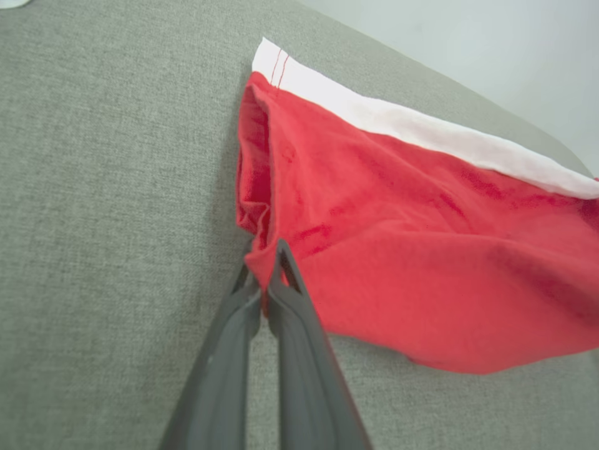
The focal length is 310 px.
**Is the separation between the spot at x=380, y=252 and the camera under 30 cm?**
yes

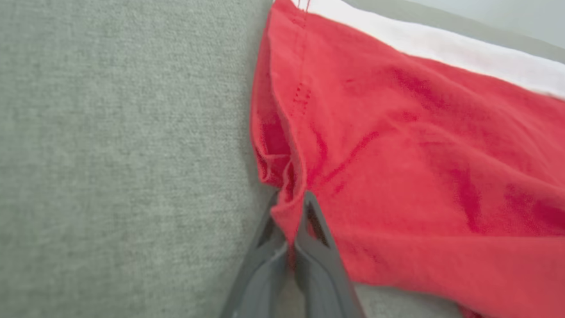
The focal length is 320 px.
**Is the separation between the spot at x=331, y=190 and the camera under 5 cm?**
no

